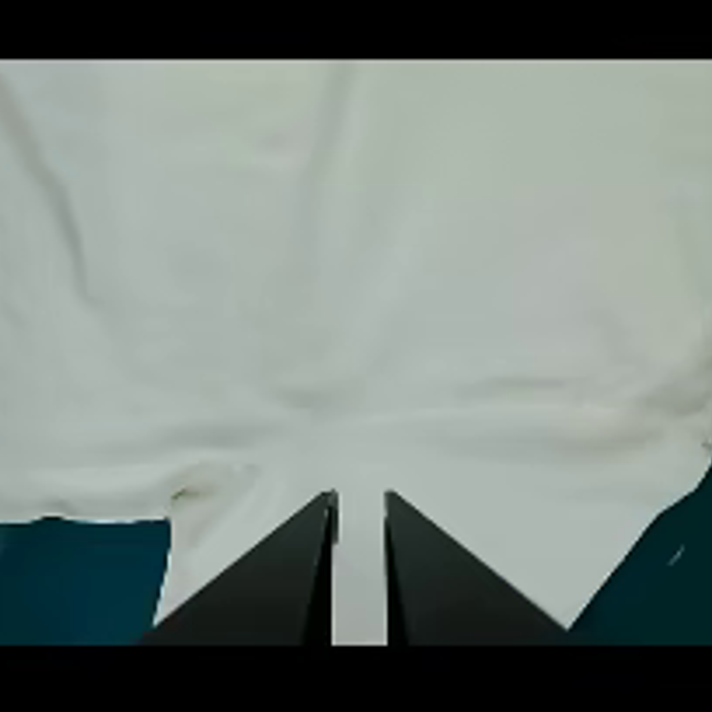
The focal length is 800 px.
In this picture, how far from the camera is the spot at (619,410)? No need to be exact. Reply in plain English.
The depth at the spot at (619,410) is 32 centimeters.

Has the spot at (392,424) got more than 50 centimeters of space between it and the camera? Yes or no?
no

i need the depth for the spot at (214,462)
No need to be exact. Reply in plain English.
The camera's distance to the spot at (214,462) comes out to 37 centimeters.

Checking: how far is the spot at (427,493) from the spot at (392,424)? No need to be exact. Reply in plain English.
The Euclidean distance from the spot at (427,493) to the spot at (392,424) measures 3 centimeters.

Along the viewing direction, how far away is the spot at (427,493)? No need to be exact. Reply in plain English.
Along the camera's viewing axis, the spot at (427,493) is 35 centimeters out.

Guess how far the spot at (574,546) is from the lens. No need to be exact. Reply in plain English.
The distance between the lens and the spot at (574,546) is 33 centimeters.

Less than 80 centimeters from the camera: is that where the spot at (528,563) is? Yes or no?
yes

